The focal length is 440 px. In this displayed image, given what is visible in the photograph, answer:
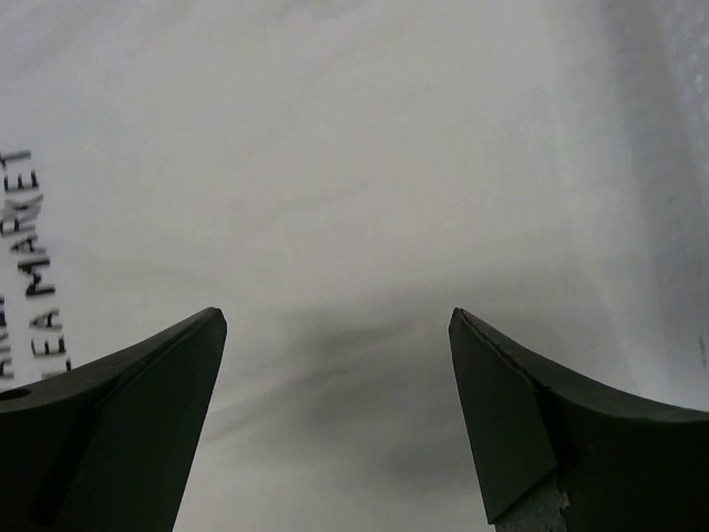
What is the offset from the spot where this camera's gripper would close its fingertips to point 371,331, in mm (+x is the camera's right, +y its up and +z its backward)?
(15, -12, -64)

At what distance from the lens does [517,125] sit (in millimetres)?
206

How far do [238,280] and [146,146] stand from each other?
8.6 centimetres

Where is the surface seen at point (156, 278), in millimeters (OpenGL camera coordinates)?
(-103, -3, -225)

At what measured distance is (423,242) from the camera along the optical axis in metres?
0.211

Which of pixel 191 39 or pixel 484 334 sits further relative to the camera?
pixel 191 39

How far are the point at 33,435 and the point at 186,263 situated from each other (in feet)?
0.554

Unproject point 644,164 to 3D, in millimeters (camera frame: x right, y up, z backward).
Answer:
(135, 50, -200)

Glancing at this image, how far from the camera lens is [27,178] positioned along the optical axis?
0.764 ft

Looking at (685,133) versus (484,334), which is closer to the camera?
(484,334)

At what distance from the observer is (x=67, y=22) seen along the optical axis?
23.0 cm

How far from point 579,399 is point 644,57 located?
198 millimetres

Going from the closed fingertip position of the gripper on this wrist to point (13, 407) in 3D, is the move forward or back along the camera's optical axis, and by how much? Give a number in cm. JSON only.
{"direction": "back", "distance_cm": 8.5}

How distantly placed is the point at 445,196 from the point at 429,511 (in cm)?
15.3

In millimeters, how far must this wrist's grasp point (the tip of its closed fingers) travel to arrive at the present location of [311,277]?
70

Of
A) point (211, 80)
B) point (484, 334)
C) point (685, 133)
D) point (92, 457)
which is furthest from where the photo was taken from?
point (211, 80)

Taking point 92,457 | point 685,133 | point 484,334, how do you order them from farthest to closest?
point 685,133
point 484,334
point 92,457

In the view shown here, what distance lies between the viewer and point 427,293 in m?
0.211

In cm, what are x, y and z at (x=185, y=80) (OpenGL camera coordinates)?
(-8.8, 10.0, -22.3)

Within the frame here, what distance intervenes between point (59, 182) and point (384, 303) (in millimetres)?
186

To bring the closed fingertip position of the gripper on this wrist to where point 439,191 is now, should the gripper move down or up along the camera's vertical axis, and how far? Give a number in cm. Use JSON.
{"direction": "up", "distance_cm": 5.6}

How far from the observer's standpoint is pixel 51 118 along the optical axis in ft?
0.759

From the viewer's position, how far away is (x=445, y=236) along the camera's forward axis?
0.210m

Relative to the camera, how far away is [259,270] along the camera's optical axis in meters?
0.219

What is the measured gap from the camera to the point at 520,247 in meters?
0.206

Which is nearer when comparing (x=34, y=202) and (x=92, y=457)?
(x=92, y=457)

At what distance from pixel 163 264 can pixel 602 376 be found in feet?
0.733
